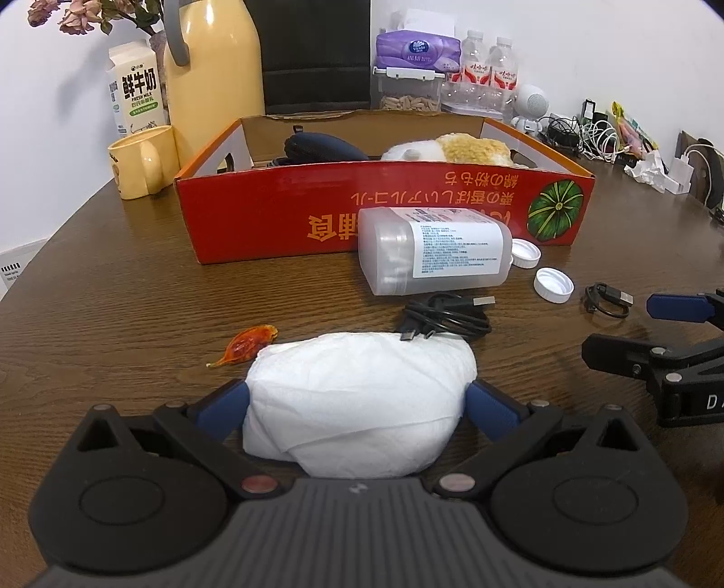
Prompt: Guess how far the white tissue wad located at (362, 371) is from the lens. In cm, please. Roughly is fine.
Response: 13 cm.

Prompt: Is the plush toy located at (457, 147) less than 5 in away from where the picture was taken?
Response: No.

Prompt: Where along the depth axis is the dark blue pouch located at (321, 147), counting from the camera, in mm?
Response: 228 mm.

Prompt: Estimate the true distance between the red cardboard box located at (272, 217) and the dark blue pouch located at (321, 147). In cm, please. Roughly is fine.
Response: 7 cm.

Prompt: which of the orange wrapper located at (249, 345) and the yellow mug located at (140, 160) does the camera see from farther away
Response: The yellow mug.

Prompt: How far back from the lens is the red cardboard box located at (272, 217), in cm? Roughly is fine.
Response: 22 cm.

